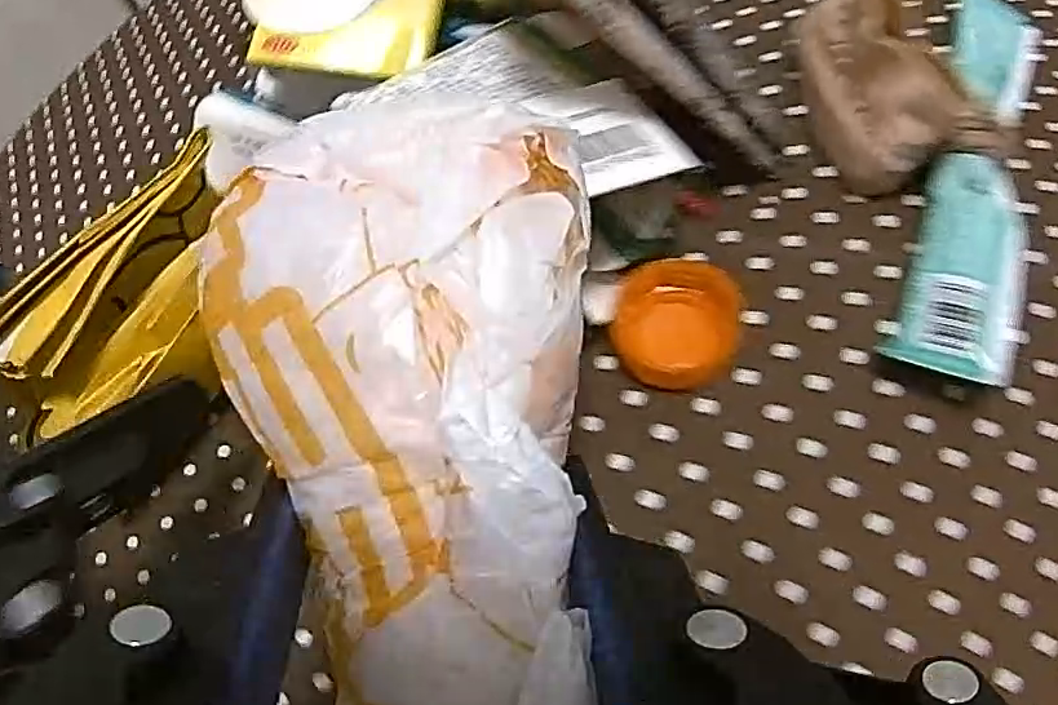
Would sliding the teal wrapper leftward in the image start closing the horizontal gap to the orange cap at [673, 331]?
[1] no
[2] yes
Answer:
2
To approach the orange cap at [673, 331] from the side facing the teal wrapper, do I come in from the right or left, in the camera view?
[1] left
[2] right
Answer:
2
